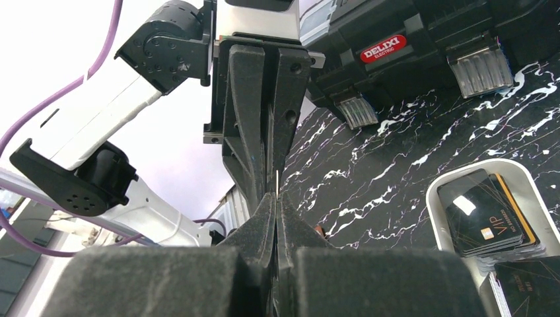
In camera coordinates, the point at (339, 49) has a depth of 50.2 cm.
Along the camera's viewing axis, the point at (444, 104) is 49.9 cm out.
The camera sees the point at (22, 278) at a depth of 200.9 cm.
In this image, the depth of the point at (528, 162) is roughly 36.1 cm.
Of the point at (336, 61) and the point at (543, 187), the one with the larger depth is the point at (336, 61).
